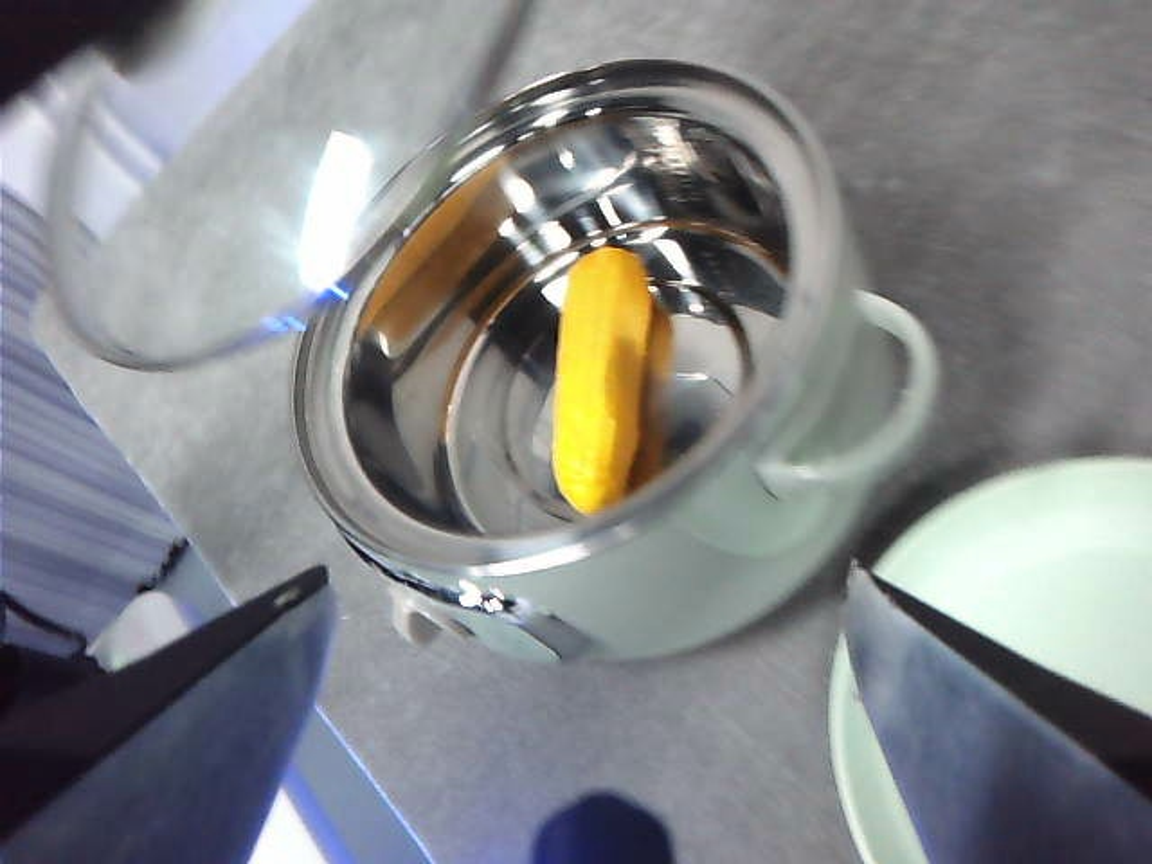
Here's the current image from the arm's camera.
Q: Quick check: the steamer wider than 20 inches?
A: Nope.
Q: The plate is how far from the camera? Don't use digits.
A: Thirteen inches.
